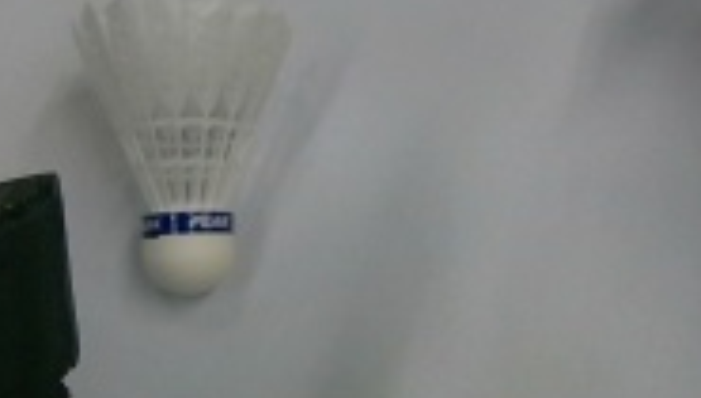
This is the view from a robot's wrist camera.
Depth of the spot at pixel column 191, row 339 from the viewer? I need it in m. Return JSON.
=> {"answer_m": 0.243}
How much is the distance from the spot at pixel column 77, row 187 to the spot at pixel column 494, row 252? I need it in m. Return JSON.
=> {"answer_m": 0.131}
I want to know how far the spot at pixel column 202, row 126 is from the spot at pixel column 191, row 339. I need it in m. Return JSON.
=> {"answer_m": 0.063}
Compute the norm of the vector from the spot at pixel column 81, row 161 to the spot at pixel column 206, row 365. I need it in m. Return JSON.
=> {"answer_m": 0.077}
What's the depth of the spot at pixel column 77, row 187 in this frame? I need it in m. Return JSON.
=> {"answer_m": 0.259}
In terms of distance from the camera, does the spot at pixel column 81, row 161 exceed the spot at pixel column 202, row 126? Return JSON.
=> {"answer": true}
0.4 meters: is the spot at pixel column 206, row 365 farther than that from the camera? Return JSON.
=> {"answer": false}
